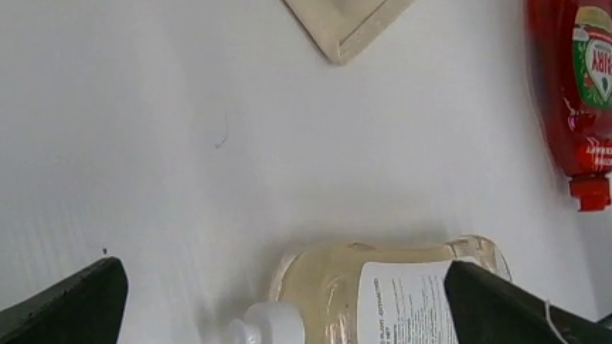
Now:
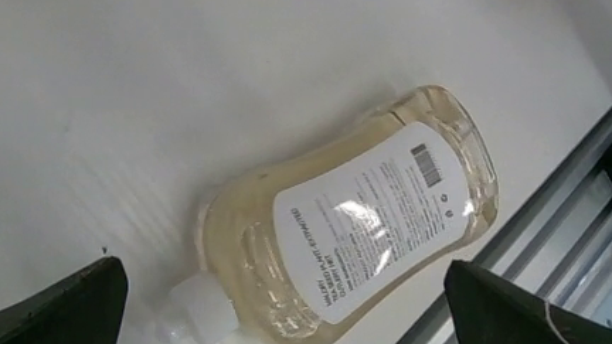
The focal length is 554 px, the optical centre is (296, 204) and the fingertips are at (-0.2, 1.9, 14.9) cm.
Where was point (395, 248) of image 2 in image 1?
out of view
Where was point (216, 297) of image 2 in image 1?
[294, 323]
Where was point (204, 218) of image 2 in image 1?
[288, 265]
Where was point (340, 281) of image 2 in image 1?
out of view
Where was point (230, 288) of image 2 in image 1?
[306, 320]
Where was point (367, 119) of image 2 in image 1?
[434, 241]
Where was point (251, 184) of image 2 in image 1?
[344, 248]
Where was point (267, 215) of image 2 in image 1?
[354, 274]
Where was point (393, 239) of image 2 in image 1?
[435, 340]
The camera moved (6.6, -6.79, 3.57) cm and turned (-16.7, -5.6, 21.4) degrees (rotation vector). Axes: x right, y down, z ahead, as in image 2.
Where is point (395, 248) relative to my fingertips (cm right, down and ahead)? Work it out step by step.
In image 1: out of view, so can't triangulate
Depth ≈ 26.6 cm
Right of the camera = (x - centre x) * depth / focal length = (395 - 296) * 26.6 / 554 = 4.8 cm
Down from the camera = (y - centre y) * depth / focal length = (248 - 204) * 26.6 / 554 = 2.1 cm
Offset = (right, down, depth) - fingertips = (4.8, 2.1, 26.6) - (-0.2, 1.9, 14.9) = (5.0, 0.2, 11.7) cm
Between the fingers? no
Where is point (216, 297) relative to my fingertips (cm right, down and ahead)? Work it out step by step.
In image 1: (294, 323)
Lens distortion: small
Without the rotation = (294, 323) rotated by (16.7, 5.6, -21.4) degrees = (360, 146)
Parallax in y = 146 - 297 = -151 px
Pixels from centre = 146 - 204 = -58 px
Depth = (focal length * move down - pixels from centre * move ahead) / parallax = (554 * (-6.79) - (-58) * 3.57) / (-151) = (-3761.66 - (-207.06)) / (-151) = -3554.6 / (-151) = 23.5 cm
Right of the camera = (x - centre x) * depth / focal length = (216 - 296) * 23.5 / 554 = -3.4 cm
Down from the camera = (y - centre y) * depth / focal length = (297 - 204) * 23.5 / 554 = 3.9 cm
Offset = (right, down, depth) - fingertips = (-3.4, 3.9, 23.5) - (-0.2, 1.9, 14.9) = (-3.2, 2.0, 8.6) cm
Between the fingers? no
